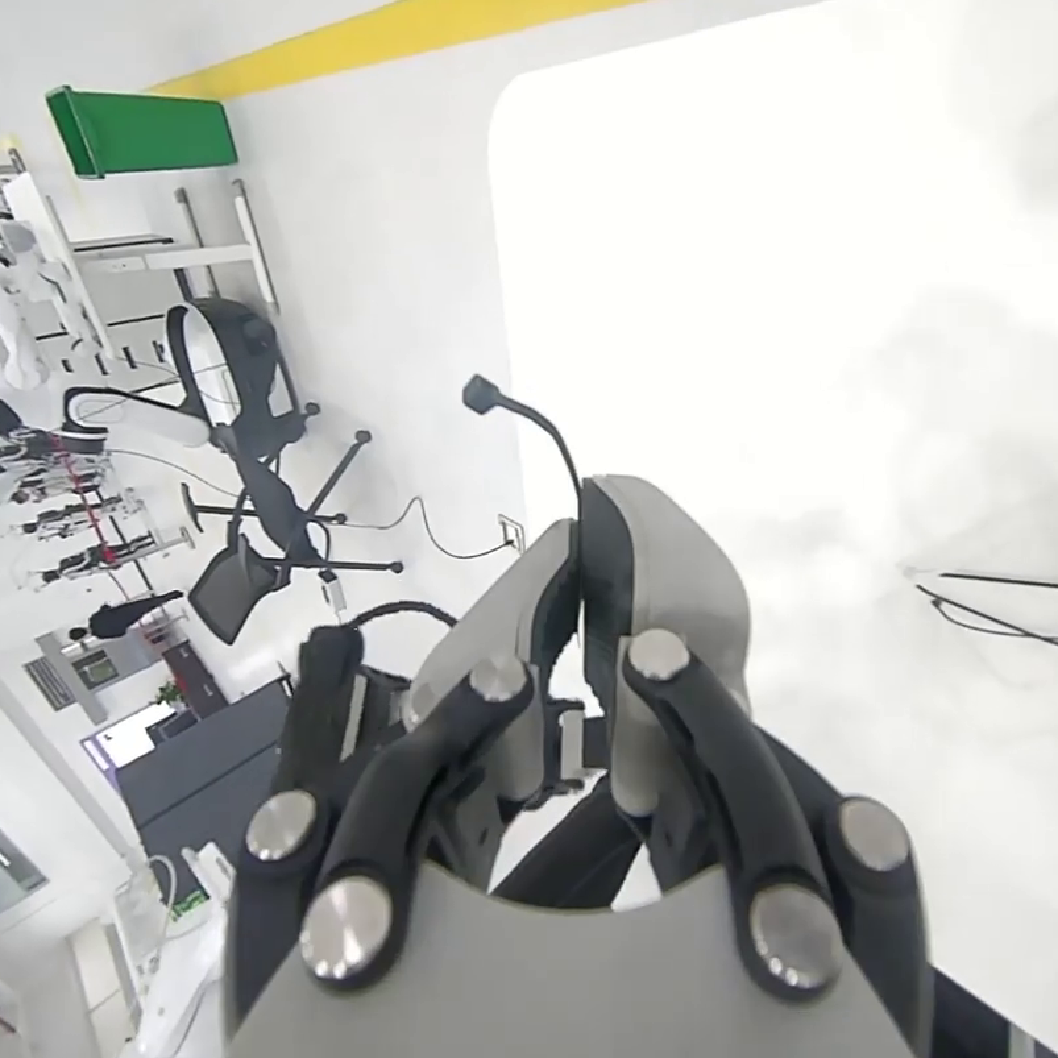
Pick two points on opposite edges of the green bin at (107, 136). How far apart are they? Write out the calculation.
True size ≈ 23.4 cm
Edges: (137, 170), (144, 95)
Apparent size = sqrt((144 - 137)^2 + (170 - 95)^2) = 75 px
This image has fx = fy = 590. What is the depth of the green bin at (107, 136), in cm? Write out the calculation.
Depth = focal length * true size / apparent size = 590 * 23.4 / 75 = 184.1 cm
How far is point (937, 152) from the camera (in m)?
0.253
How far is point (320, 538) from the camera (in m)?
3.464
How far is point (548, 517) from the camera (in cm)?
55.6
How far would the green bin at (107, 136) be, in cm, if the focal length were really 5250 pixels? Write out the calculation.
Depth = focal length * true size / apparent size = 5250 * 23.4 / 75 = 1638.0 cm
